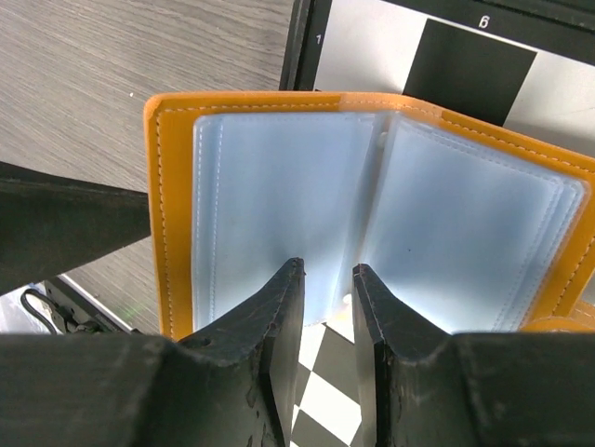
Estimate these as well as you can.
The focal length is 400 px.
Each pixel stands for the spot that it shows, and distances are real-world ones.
Give an estimate of the distance between point x=143, y=250 and point x=368, y=123.

They're about 9.6 inches apart.

Work out how far point x=484, y=194 is from point x=404, y=84.

The distance is about 1.9 inches.

Looking at this photo, is point x=404, y=84 or point x=143, y=250 farther from where the picture was taken?

point x=143, y=250

What's the camera depth reading for point x=484, y=194?

Depth: 4.6 inches.

Could you estimate how far point x=368, y=123 is from the camera?

Maybe 5.1 inches.

How far away from the viewer does point x=253, y=258 sit?

I'd say 5.5 inches.

I want the one farther from the camera, point x=365, y=352 or point x=209, y=242.

The farther one is point x=209, y=242.

